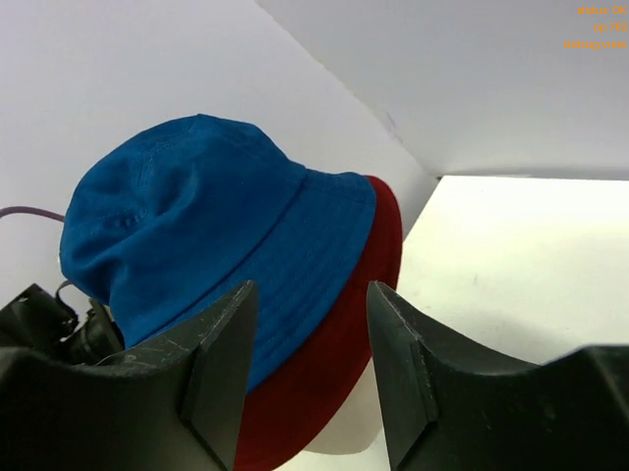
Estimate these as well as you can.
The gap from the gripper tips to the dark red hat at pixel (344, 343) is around 76 millimetres.
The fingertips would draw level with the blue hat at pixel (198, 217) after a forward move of 60 millimetres.
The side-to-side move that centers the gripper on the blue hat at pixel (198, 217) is 59 millimetres left.
